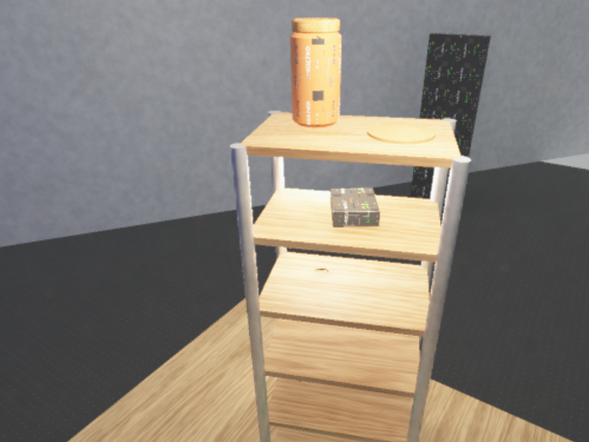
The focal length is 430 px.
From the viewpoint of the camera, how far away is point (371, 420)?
76.9 cm

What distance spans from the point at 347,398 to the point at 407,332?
27.8 centimetres

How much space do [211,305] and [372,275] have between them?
6.212ft

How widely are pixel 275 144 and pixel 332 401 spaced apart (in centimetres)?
52.8

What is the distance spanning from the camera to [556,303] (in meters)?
2.388

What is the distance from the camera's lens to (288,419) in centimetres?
77.9

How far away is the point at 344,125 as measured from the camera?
0.605 m

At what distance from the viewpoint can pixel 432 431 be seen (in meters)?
0.895

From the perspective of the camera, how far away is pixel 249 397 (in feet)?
3.260

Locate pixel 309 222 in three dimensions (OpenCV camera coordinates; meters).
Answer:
(0.023, 0.002, 0.626)

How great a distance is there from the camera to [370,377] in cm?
69.3

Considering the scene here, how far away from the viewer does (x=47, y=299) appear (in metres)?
2.572

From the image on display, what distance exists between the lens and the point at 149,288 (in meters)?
2.643

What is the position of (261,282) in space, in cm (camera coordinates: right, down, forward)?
(-20.3, 38.3, 266.0)

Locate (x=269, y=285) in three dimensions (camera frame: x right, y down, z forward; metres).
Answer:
(-0.040, 0.108, 0.708)
